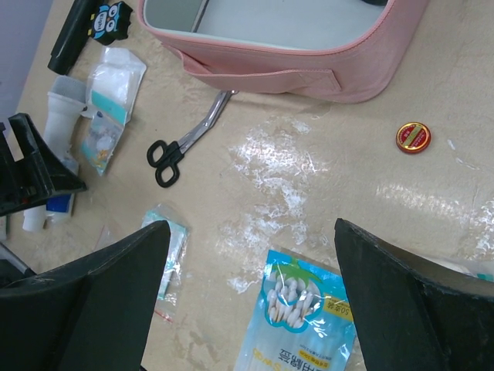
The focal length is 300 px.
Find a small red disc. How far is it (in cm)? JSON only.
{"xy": [414, 134], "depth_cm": 24.6}
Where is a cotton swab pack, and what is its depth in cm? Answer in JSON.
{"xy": [301, 328], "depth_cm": 25.8}
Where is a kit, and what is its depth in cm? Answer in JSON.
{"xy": [336, 50], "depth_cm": 20.5}
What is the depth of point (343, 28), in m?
0.287
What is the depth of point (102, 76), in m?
0.420
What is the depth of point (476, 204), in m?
0.226
